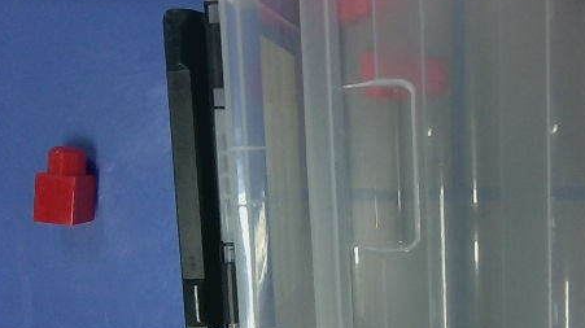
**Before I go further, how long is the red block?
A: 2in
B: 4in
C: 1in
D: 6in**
A: 2in

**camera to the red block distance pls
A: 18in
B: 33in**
A: 18in

